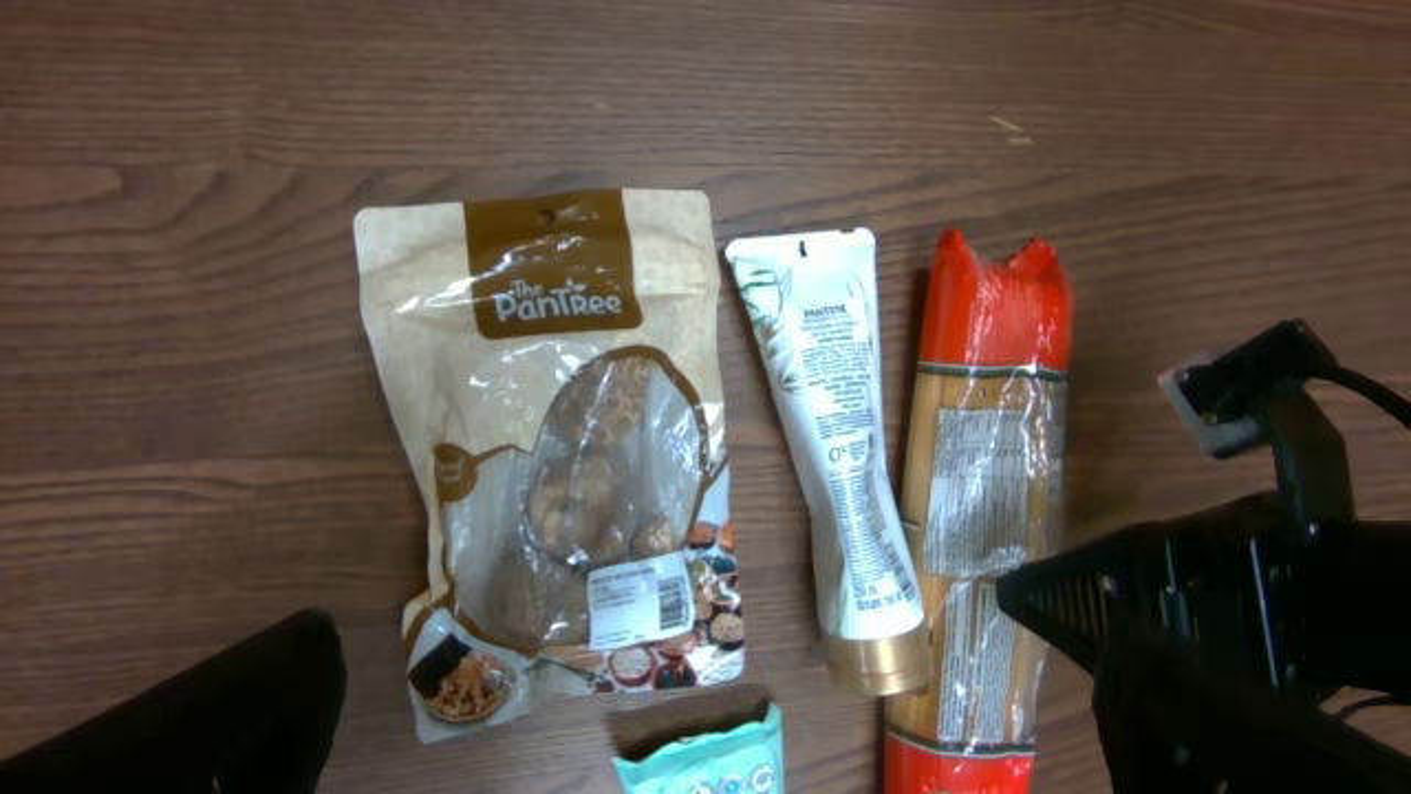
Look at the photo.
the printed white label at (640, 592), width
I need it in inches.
I'd say 1.8 inches.
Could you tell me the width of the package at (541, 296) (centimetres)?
Approximately 13.2 centimetres.
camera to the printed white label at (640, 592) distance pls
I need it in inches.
That's 12.5 inches.
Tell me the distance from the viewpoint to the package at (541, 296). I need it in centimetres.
I'd estimate 30.0 centimetres.
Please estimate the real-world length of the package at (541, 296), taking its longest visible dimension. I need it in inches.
8.5 inches, roughly.
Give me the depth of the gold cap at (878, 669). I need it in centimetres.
Around 31.1 centimetres.
